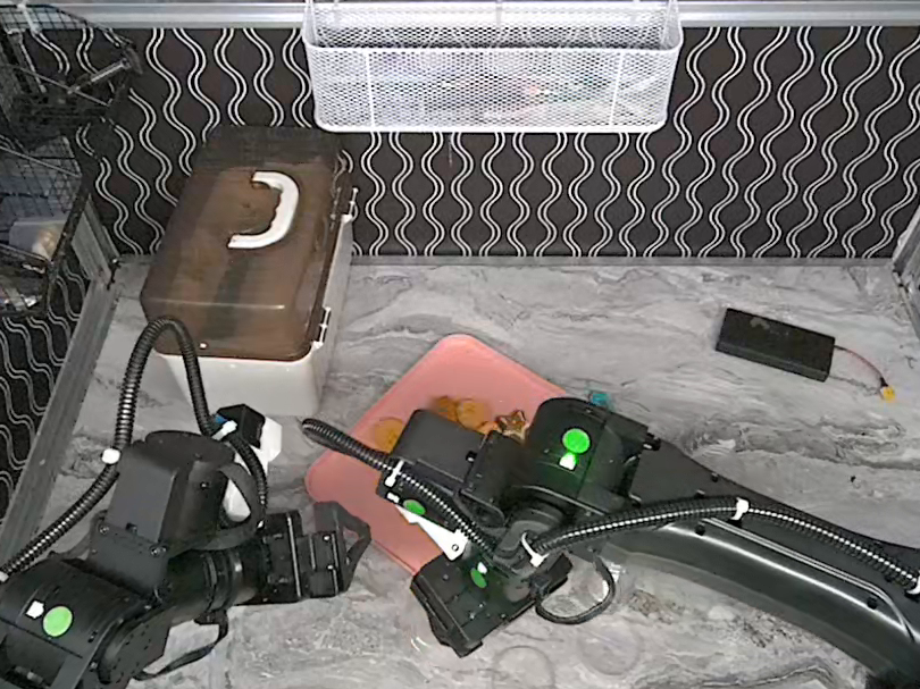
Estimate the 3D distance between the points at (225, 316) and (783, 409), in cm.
69.9
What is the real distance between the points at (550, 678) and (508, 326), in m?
0.47
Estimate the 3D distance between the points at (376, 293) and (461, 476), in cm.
71.0
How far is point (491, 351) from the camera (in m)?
1.12
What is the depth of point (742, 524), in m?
0.45
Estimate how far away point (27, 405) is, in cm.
108.1
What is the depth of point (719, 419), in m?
1.06
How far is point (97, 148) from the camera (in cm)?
112.9
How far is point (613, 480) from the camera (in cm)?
46.3
